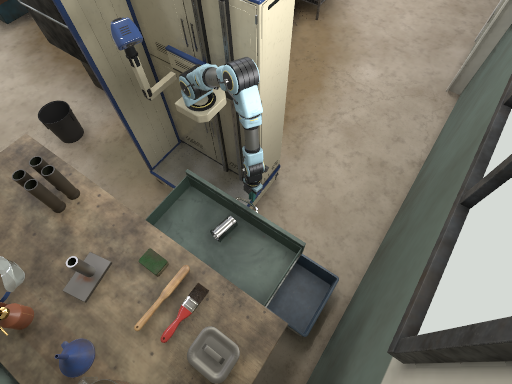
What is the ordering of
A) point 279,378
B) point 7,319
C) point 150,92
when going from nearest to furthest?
point 7,319 < point 150,92 < point 279,378

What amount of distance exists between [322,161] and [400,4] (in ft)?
7.76

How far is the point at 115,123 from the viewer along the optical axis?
2727 mm

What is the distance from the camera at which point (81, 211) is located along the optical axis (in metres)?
1.31

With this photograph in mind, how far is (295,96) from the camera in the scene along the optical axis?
9.349 feet

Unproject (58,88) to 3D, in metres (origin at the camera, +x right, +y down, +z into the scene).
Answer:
(-1.848, -0.969, 2.946)

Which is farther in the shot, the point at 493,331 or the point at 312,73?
the point at 312,73

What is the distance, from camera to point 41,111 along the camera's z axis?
2462mm

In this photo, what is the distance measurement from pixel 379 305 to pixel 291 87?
2208mm

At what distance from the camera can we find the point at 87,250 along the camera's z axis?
1231 mm

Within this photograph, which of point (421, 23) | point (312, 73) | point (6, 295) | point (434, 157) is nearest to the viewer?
point (6, 295)

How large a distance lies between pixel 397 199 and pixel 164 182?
1.71 metres

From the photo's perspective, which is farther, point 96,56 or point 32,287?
point 96,56

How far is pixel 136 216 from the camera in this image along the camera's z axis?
4.260 ft

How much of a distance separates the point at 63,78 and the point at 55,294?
261.2 centimetres

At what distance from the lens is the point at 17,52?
3208 mm

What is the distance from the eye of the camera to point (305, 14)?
344.5 centimetres

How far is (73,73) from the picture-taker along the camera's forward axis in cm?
304.3

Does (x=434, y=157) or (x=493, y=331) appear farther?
(x=434, y=157)

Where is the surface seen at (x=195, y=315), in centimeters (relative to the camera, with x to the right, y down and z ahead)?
(-21.3, 43.5, 110.8)

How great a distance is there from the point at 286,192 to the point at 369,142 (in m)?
0.84

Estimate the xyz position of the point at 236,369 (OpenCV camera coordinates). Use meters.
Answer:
(-0.064, 0.578, 1.026)

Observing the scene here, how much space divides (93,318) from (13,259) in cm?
42.4
